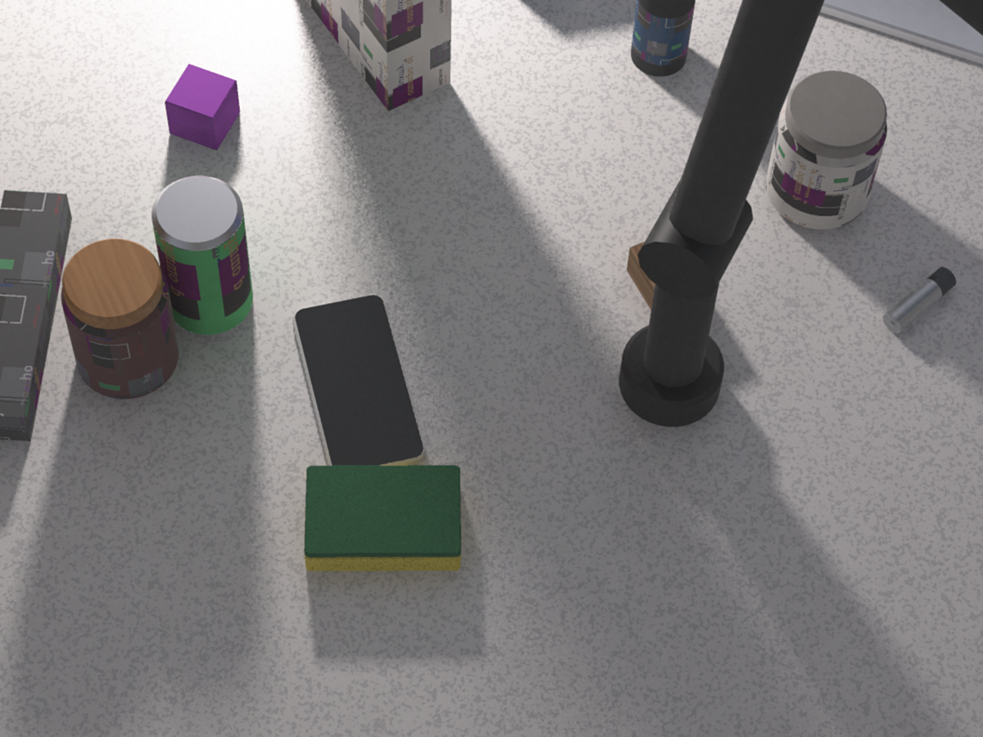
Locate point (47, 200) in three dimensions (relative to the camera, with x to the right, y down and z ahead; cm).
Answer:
(-34.1, -12.9, 175.7)

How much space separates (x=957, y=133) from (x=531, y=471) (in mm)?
472

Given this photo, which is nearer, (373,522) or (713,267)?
(713,267)

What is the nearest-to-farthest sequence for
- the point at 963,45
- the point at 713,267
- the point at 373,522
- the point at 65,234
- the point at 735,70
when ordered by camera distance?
the point at 735,70
the point at 713,267
the point at 373,522
the point at 65,234
the point at 963,45

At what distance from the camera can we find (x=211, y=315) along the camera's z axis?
1.710 m

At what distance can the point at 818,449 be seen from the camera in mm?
1699

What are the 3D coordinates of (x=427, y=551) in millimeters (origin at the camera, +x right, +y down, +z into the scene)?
(-45, 129, 1614)

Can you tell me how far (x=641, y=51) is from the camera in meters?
1.862

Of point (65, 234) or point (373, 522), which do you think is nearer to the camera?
point (373, 522)

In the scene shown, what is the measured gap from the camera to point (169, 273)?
1.676m

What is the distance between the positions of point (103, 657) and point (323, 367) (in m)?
0.276

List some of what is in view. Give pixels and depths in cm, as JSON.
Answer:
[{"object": "jar", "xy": [826, 150], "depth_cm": 171.6}, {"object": "sponge", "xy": [382, 517], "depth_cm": 162.7}]

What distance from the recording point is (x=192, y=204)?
165.1 cm

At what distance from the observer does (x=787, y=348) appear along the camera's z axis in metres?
1.745

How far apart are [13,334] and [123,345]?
10.6 centimetres

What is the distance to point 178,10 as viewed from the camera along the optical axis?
6.245ft

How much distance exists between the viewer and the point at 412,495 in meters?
1.637

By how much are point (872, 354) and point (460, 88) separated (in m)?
0.403
